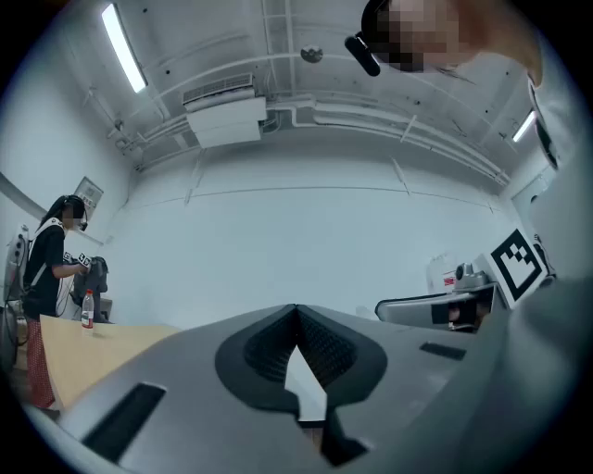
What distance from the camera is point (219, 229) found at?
4.230ft

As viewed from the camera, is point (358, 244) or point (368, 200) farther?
point (368, 200)

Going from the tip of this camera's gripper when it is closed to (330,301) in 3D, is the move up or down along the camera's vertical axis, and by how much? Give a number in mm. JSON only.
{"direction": "down", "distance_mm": 439}

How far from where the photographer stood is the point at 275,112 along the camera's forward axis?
1481mm

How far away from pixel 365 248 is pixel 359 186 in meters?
0.735

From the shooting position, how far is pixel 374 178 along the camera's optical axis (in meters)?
1.520

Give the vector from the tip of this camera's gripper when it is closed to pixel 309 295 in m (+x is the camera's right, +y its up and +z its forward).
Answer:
(0.093, -0.397, 0.917)

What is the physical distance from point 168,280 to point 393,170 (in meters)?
2.971

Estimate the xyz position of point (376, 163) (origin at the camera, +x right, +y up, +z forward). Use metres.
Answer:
(1.094, 1.015, 1.644)

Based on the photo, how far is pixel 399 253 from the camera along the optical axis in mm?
1134

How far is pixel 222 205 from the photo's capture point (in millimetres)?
1408

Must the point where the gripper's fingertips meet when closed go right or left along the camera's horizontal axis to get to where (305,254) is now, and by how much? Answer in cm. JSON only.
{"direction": "right", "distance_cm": 6.3}

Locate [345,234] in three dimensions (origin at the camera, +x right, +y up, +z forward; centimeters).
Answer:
(43.6, 2.3, 122.5)

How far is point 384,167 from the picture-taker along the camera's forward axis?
5.294 ft

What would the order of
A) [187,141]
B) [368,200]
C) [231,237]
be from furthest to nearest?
[187,141]
[368,200]
[231,237]

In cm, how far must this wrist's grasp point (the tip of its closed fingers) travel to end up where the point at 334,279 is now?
104.5

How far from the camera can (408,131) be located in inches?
48.31

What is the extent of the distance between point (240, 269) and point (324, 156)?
1695 millimetres

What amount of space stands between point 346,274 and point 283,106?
181.6cm

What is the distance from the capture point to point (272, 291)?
1.049m

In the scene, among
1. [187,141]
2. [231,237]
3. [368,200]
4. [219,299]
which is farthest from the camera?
[187,141]

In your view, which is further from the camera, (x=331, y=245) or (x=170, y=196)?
(x=170, y=196)

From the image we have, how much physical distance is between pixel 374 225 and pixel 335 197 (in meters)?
0.480

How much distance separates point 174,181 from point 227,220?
53.91 inches

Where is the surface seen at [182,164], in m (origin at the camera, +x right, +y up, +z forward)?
(-1.909, 1.218, 1.796)

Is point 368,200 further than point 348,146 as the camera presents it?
No

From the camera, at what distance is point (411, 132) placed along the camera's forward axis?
1254 mm
